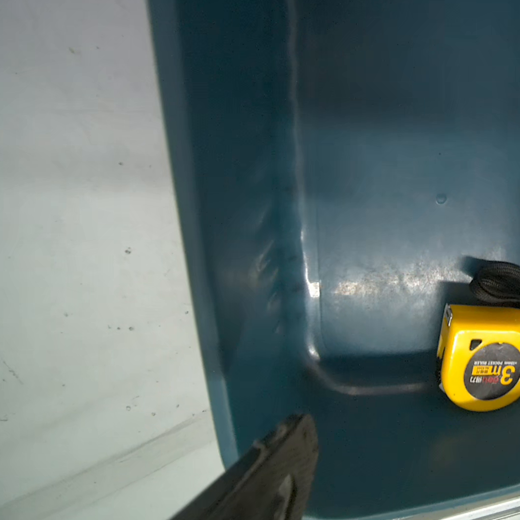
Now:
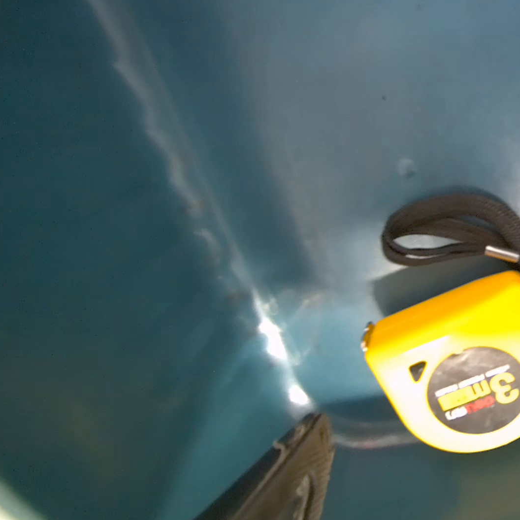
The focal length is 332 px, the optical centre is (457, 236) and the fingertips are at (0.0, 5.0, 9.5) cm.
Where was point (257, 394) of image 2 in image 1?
[284, 335]
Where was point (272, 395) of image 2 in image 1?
[296, 342]
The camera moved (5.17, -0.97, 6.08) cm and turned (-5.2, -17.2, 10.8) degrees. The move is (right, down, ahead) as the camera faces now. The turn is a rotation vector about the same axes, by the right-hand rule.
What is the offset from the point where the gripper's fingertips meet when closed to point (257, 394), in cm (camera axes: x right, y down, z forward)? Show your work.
Match in image 1: (284, 335)
Lens distortion: small
With the camera's turn undone = (284, 335) rotated by (5.2, 17.2, -10.8) degrees = (414, 314)
Parallax in x = 414 − 257 = 157 px
Pixels from centre = 414 − 457 = -43 px
Depth = (focal length × move right − pixels from centre × move ahead) ÷ parallax = (332 × 5.17 − (-43) × 6.08) ÷ 157 = (1716.44 − (-261.44)) ÷ 157 = 1977.88 ÷ 157 = 12.6 cm
Right of the camera ≈ -7.6 cm
Down from the camera ≈ 5.6 cm
From the fingertips = (right, down, depth) − fingertips = (-7.6, 5.6, 12.6) − (0.0, 5.0, 9.5) = (-7.6, 0.6, 3.1) cm
Is that point where the fingertips would close? no
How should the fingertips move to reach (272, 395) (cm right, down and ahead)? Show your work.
Match in image 1: (296, 342)
Lens distortion: small
With the camera's turn undone = (296, 342) rotated by (5.2, 17.2, -10.8) degrees = (425, 319)
Parallax in x = 425 − 272 = 153 px
Pixels from centre = 425 − 457 = -32 px
Depth = (focal length × move right − pixels from centre × move ahead) ÷ parallax = (332 × 5.17 − (-32) × 6.08) ÷ 153 = (1716.44 − (-194.56)) ÷ 153 = 1911 ÷ 153 = 12.5 cm
Right of the camera ≈ -7.0 cm
Down from the camera ≈ 5.6 cm
From the fingertips = (right, down, depth) − fingertips = (-7.0, 5.6, 12.5) − (0.0, 5.0, 9.5) = (-7.0, 0.6, 3.0) cm
Is that point where the fingertips would close? no
